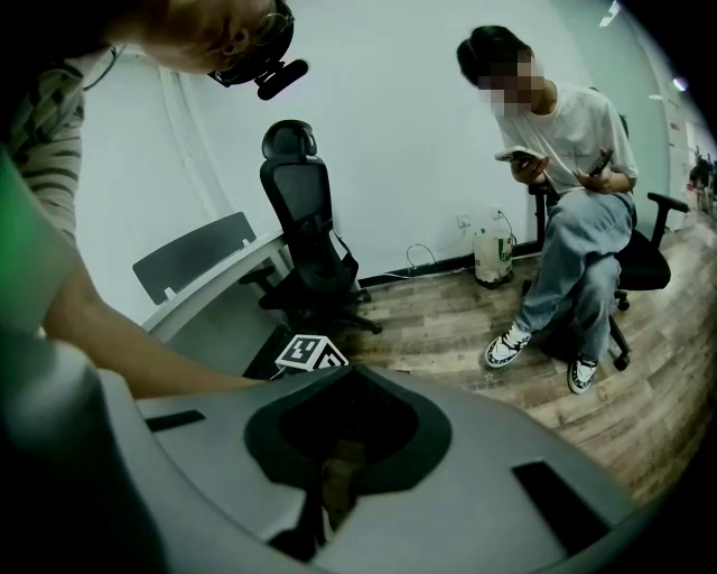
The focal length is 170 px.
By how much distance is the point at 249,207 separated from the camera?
1.147 meters

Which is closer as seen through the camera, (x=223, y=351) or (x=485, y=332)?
(x=485, y=332)

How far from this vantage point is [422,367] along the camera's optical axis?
0.726 m

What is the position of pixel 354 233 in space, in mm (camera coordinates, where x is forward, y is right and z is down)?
(1233, -10, -383)

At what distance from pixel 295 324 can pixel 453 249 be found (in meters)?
1.349

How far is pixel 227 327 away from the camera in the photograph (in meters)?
0.946

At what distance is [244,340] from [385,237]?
1255 millimetres

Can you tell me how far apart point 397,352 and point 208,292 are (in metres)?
0.852

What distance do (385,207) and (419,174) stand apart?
1.015ft

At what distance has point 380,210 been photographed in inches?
43.49

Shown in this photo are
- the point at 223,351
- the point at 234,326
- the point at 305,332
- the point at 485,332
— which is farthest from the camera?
the point at 305,332

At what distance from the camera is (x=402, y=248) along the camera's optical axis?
123.2cm

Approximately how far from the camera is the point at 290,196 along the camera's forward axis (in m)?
0.600

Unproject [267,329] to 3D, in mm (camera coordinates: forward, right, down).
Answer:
(1234, -700, 347)

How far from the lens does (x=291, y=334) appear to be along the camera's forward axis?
1.299 m

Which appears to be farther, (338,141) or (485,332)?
(338,141)

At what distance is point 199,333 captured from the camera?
771 millimetres

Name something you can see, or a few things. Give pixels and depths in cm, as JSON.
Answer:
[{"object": "grey desk", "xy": [214, 287], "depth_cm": 40.2}, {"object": "black office chair", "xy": [306, 235], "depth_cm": 75.2}, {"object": "white bag", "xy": [490, 255], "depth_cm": 83.8}]
